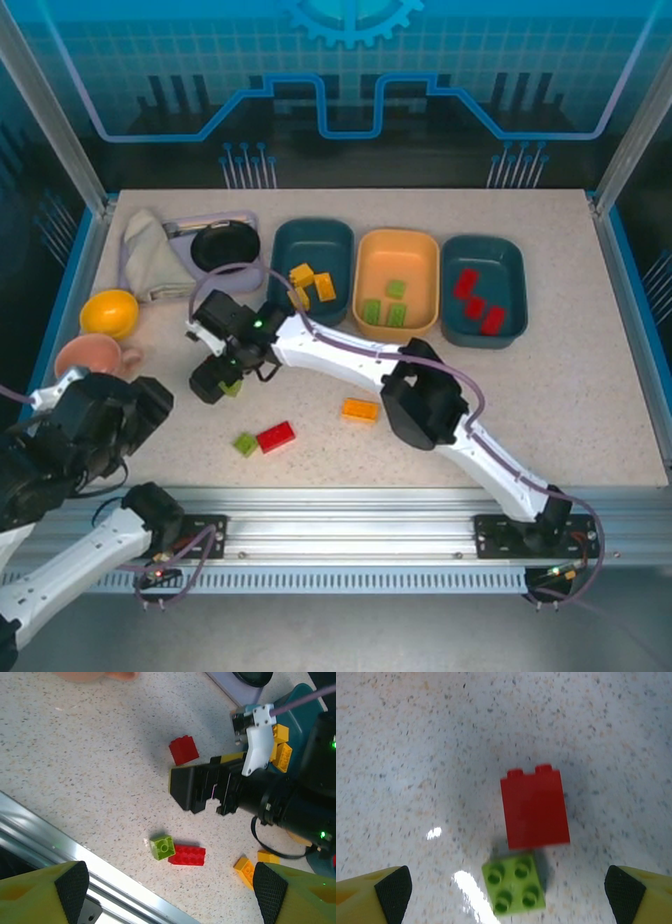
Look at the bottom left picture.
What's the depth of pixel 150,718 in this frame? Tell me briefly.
Approximately 34.5 cm.
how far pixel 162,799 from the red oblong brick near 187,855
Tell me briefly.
Looks like 10.4 cm.
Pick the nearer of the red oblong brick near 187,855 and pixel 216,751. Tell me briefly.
Looks like the red oblong brick near 187,855.
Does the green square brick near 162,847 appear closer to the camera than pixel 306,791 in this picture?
No
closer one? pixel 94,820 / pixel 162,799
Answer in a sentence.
Pretty sure it's pixel 94,820.
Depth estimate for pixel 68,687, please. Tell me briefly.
Maybe 28.8 cm.
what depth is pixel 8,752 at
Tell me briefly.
Somewhere near 25.5 cm.
